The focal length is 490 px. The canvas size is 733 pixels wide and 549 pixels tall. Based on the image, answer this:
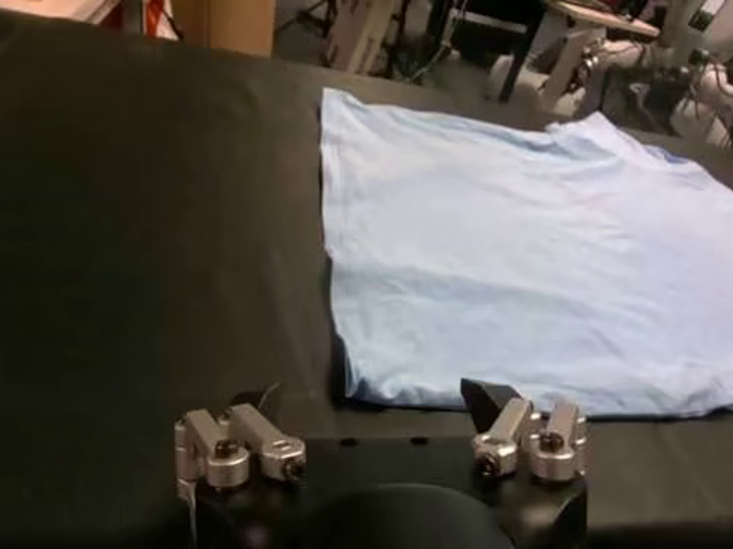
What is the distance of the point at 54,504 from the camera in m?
0.205

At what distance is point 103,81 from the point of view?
48.1 cm

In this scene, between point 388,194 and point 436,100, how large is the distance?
10.40 inches

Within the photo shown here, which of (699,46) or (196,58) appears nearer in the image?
(196,58)

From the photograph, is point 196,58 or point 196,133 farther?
point 196,58

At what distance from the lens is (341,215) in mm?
407

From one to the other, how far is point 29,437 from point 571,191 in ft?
1.699

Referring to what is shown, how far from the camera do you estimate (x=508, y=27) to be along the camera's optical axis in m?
3.620

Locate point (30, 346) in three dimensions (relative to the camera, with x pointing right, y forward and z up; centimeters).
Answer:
(-17.9, 25.4, -3.9)

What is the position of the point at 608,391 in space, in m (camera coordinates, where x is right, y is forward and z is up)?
(0.158, 0.324, -0.077)

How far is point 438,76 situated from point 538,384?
10.862ft

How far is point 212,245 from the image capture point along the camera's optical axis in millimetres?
346

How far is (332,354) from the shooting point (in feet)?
0.987

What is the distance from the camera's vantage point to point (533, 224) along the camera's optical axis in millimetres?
464

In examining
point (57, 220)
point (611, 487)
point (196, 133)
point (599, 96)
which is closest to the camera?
point (611, 487)

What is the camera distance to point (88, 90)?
462mm

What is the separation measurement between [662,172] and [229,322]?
0.604m

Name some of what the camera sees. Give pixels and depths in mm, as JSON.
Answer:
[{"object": "shirt", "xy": [550, 252], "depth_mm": 435}]
